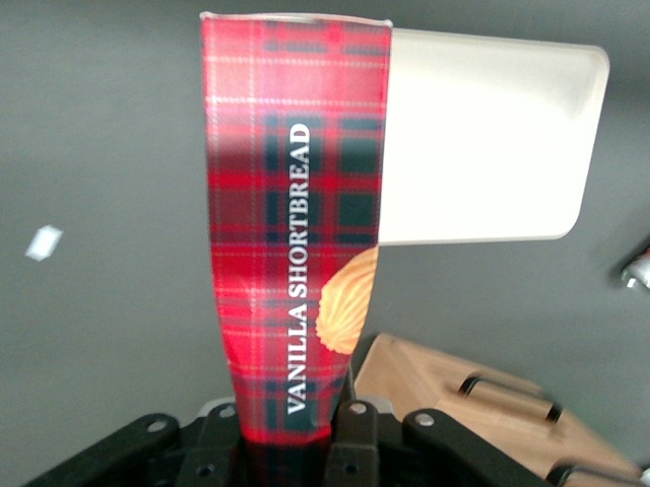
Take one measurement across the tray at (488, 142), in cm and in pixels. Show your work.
Physical size ≈ 27.3 cm
Opposite edges: (487, 241), (501, 38)
Size in pixels = sqrt((501 - 487)^2 + (241 - 38)^2) = 203 px
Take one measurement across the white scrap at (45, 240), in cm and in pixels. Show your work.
Physical size ≈ 4.7 cm
Opposite edges: (34, 260), (53, 226)
Size in pixels = sqrt((53 - 34)^2 + (260 - 226)^2) = 39 px
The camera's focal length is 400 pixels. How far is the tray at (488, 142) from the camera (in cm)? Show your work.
Depth = focal length * physical size / size in pixels = 400 * 27.3 / 203 = 53.8 cm
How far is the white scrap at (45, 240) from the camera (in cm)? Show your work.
Depth = focal length * physical size / size in pixels = 400 * 4.7 / 39 = 48.2 cm
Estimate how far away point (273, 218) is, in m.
0.087
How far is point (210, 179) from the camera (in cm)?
8.3
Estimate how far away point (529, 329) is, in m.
0.663
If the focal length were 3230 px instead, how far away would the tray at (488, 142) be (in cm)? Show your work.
Depth = focal length * physical size / size in pixels = 3230 * 27.3 / 203 = 434.4 cm
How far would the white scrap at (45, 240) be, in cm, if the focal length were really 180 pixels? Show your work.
Depth = focal length * physical size / size in pixels = 180 * 4.7 / 39 = 21.7 cm
